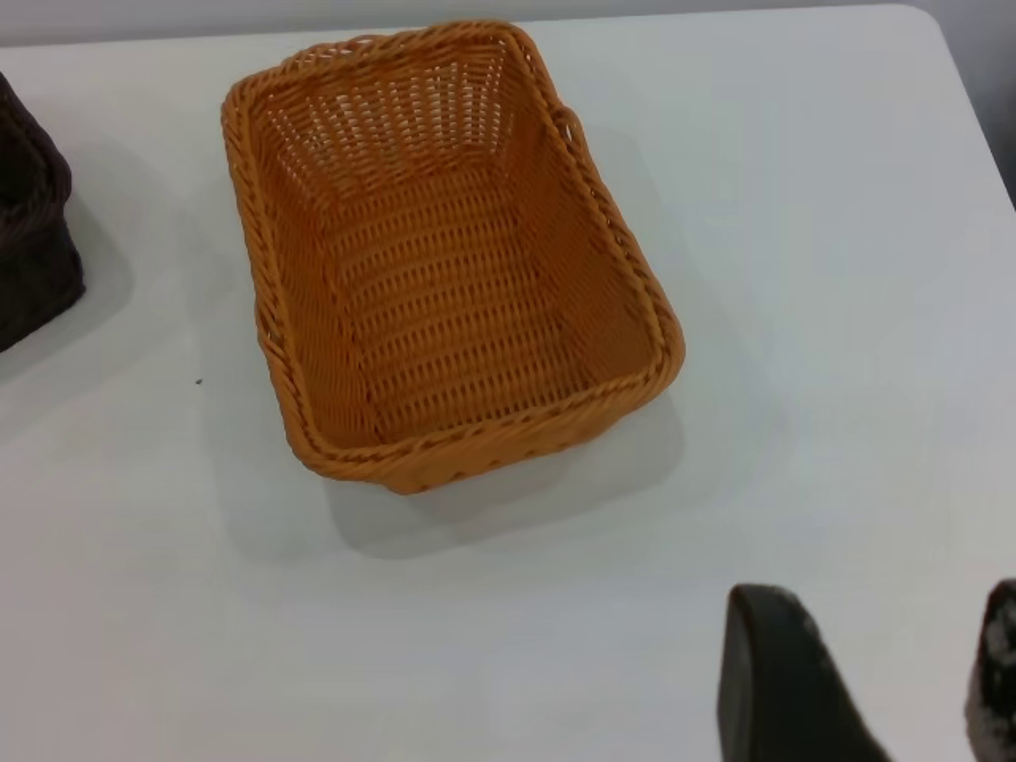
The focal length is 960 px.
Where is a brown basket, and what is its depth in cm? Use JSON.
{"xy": [464, 310], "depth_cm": 57.9}
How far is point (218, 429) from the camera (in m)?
0.55
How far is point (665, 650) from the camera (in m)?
0.47
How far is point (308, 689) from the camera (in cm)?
46.8
